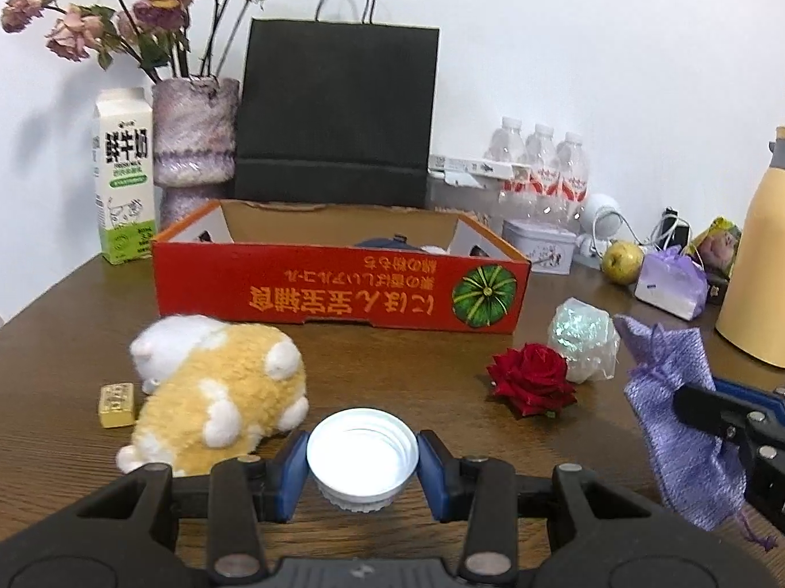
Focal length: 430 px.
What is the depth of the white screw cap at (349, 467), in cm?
14.5
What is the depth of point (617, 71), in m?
0.577
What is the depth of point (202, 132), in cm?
47.7
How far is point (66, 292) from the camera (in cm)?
39.9
